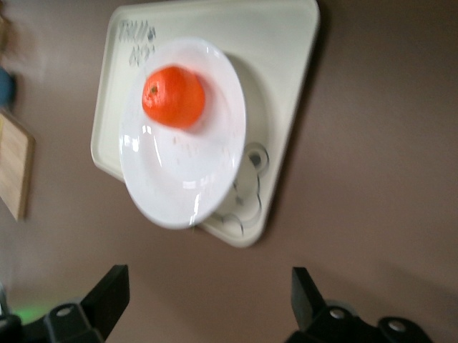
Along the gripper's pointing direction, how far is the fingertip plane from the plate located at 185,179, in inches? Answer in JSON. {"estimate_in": 7.5}
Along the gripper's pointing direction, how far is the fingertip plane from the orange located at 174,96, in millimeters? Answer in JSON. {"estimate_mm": 147}
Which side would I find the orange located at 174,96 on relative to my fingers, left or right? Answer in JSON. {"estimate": "left"}
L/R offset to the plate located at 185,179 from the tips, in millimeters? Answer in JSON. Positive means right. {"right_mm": -44}
